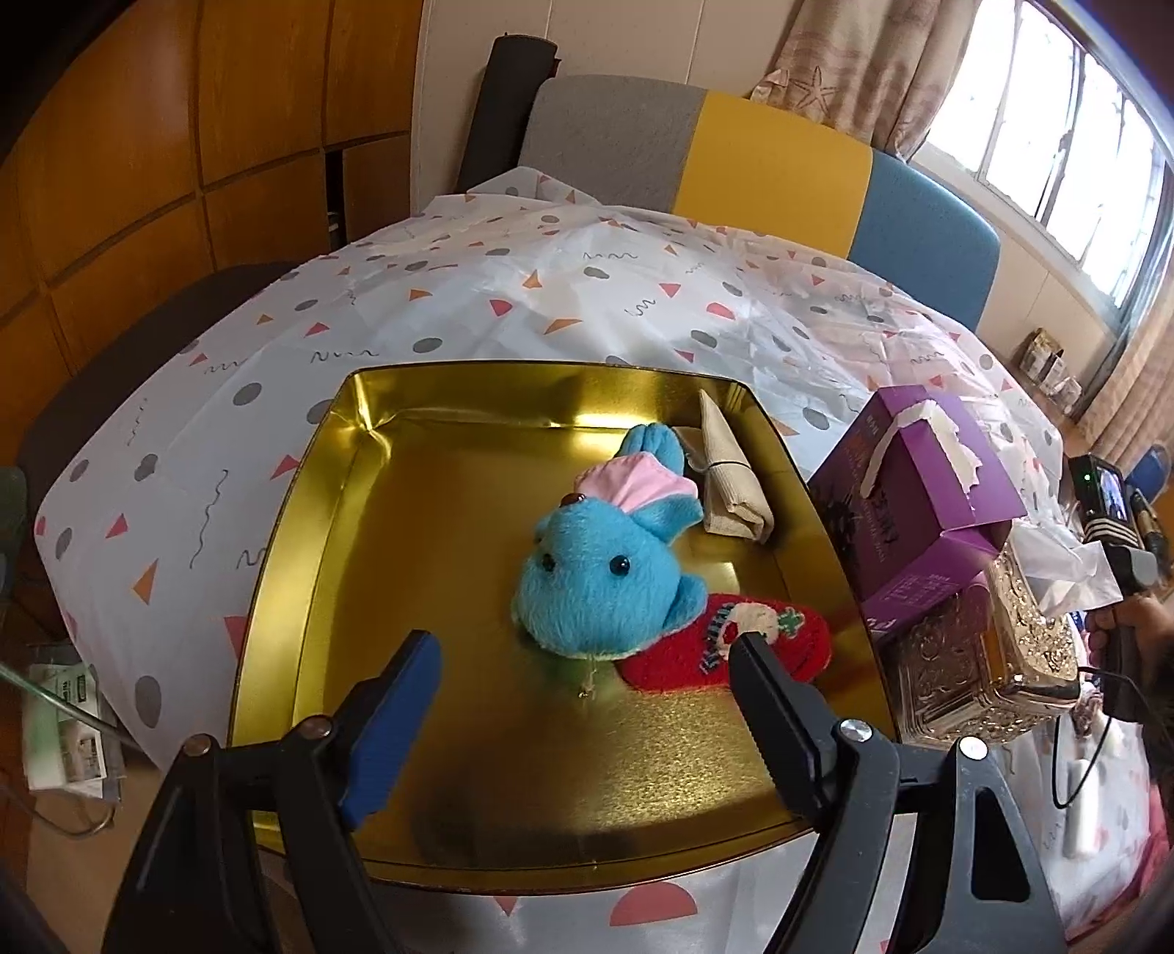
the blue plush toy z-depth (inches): 7.0
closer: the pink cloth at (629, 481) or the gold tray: pink cloth
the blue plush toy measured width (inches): 4.0
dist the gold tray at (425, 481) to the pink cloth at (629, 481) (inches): 5.2
